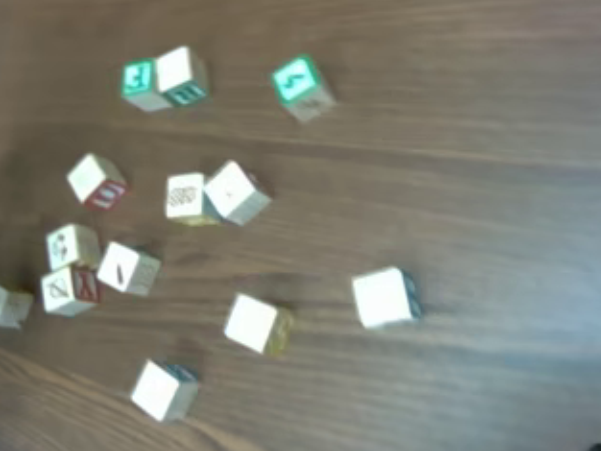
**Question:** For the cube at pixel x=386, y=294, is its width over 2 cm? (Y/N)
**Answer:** Y

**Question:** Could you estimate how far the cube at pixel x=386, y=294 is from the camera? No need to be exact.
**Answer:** 37 cm

